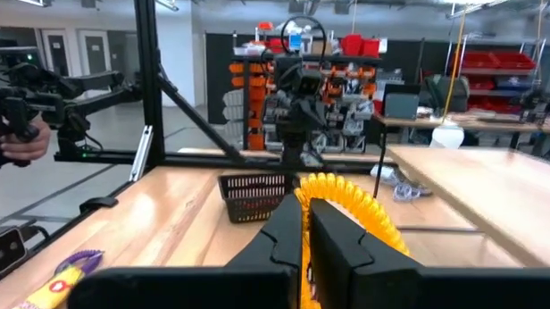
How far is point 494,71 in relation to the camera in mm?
3673

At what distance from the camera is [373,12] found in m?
4.246

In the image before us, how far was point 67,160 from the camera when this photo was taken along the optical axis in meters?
0.761

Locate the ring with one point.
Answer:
(317,194)

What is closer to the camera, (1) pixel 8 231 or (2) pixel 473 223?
(2) pixel 473 223

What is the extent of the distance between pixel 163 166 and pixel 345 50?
1805 mm

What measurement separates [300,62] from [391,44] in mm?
3746

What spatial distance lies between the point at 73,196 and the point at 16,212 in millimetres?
380

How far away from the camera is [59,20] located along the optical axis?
4.248 m

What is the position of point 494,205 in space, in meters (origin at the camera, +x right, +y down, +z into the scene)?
(0.187, 0.044, 0.244)

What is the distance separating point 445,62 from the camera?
3828 mm

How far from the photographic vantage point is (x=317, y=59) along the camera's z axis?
216.3 centimetres

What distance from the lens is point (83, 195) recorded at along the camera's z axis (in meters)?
2.392

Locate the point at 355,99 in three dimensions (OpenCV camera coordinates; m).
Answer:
(0.614, -0.417, 2.200)

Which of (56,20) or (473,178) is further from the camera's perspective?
(56,20)

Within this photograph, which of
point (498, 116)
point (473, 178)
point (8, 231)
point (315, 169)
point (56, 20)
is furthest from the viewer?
point (56, 20)

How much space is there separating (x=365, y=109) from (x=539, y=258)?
7.069 ft

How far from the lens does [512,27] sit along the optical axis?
4.060m
